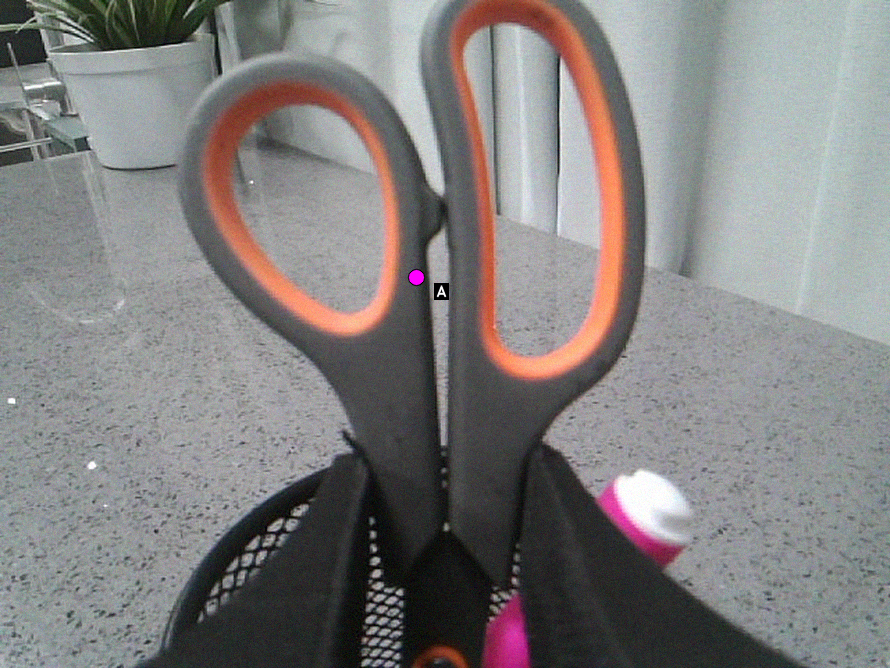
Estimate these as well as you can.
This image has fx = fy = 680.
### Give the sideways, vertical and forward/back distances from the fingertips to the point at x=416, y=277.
0.006 m to the left; 0.042 m up; 0.005 m back

